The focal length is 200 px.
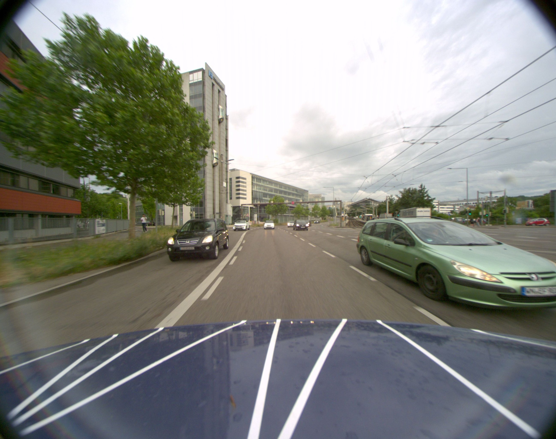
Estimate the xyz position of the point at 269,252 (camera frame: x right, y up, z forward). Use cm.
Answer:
(-48, -154, 984)

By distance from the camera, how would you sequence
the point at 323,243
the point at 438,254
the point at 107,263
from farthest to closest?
the point at 323,243 > the point at 107,263 > the point at 438,254

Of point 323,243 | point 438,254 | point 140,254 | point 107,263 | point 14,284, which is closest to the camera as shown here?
point 438,254

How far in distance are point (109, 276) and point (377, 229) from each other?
28.3 ft

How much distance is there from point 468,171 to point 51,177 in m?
65.1

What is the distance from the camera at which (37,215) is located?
72.0ft

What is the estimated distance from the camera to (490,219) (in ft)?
152

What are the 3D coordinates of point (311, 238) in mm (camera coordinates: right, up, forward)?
(2663, -1386, 16241)

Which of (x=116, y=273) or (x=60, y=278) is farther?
(x=116, y=273)

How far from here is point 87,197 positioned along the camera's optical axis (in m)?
31.0

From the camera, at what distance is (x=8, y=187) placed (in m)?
17.8

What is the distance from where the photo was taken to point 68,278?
5.78 m

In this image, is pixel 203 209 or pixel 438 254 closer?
pixel 438 254

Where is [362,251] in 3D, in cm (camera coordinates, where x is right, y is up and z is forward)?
(269, -96, 632)

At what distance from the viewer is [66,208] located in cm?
2586

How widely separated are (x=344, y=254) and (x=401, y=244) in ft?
11.6

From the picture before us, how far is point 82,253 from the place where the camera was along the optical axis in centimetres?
725

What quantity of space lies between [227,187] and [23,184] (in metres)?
45.5

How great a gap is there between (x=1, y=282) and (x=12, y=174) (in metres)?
23.9

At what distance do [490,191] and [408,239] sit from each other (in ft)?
207

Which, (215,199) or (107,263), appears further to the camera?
(215,199)

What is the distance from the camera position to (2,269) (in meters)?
5.10

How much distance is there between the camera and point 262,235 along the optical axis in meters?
19.0
